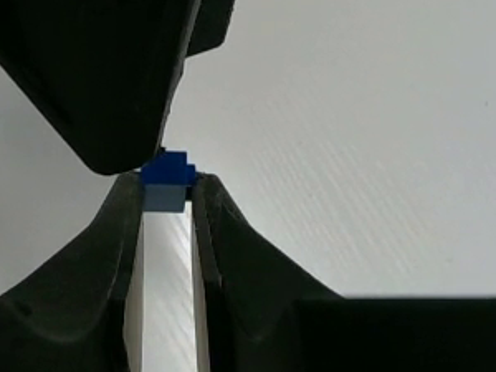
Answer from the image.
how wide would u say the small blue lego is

About 1.1cm

